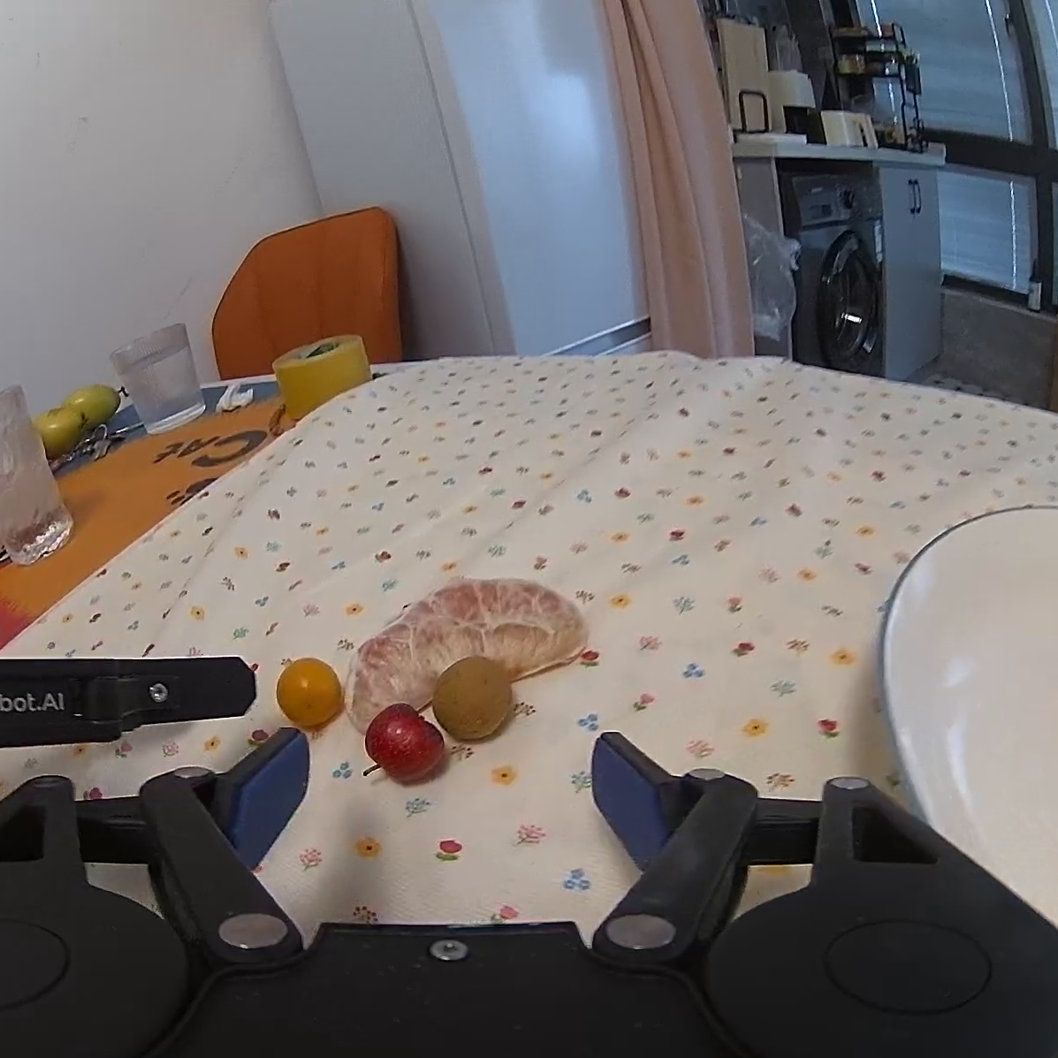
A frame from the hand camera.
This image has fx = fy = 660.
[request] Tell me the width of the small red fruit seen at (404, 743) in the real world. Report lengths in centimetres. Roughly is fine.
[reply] Close to 3 centimetres.
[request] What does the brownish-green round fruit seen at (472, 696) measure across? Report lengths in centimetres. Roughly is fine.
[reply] 3 centimetres wide.
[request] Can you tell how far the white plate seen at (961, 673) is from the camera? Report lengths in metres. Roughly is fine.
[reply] Somewhere near 0.16 metres.
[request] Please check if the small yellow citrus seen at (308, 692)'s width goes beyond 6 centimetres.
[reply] No
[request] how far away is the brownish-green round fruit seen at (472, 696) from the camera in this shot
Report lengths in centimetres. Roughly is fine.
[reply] 21 centimetres or so.
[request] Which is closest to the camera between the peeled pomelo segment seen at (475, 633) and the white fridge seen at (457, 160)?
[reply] The peeled pomelo segment is in front.
